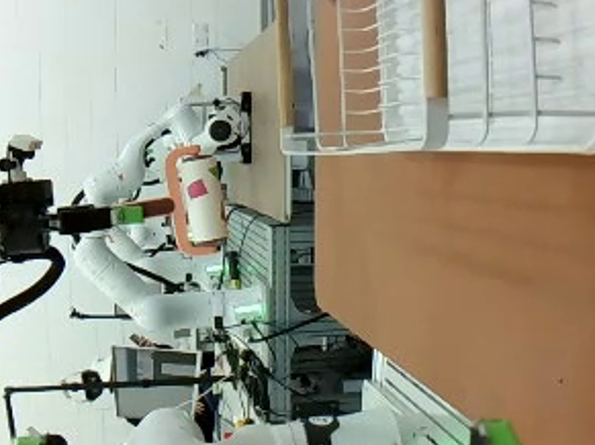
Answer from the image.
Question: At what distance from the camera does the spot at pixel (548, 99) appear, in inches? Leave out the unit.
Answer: 21

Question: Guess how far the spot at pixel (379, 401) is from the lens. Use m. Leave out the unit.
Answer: 1.14

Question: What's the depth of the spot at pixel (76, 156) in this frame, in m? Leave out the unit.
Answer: 3.81

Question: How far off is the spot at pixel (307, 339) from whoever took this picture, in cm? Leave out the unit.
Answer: 237

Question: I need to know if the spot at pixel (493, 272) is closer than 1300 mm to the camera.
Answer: yes

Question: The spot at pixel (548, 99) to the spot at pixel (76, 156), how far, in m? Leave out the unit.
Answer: 3.55

